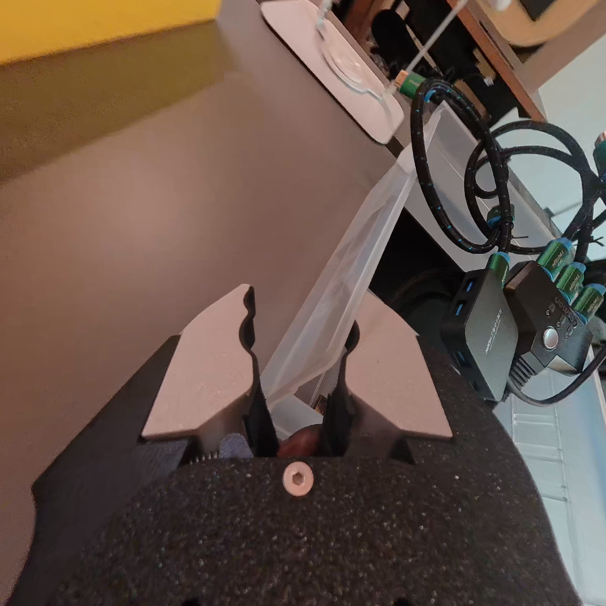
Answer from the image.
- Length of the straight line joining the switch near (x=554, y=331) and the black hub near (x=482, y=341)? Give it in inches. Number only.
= 2.9
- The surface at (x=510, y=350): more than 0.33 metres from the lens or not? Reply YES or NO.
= NO
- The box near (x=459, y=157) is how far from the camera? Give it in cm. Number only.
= 24.5
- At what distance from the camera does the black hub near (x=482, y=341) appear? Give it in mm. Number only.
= 141
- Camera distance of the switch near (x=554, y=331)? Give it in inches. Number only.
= 6.7
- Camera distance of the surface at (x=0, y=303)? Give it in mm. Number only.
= 117
